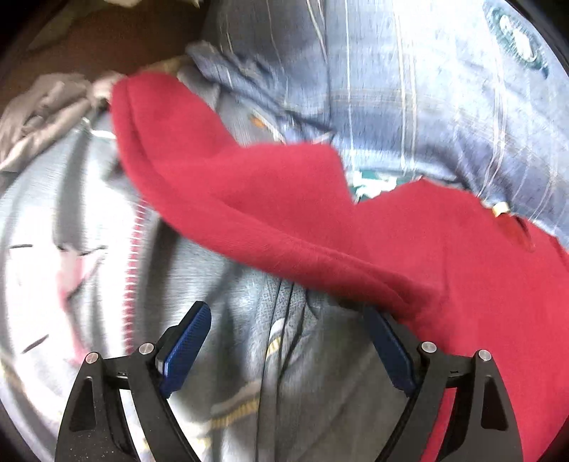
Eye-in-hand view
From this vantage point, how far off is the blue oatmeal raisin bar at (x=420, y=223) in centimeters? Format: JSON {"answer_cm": null}
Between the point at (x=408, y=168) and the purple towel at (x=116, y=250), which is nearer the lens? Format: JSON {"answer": null}
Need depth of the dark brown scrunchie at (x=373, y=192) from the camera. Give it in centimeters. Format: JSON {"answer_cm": null}
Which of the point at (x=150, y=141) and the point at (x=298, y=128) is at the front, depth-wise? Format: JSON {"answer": "point at (x=150, y=141)"}
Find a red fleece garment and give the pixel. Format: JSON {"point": [270, 199]}
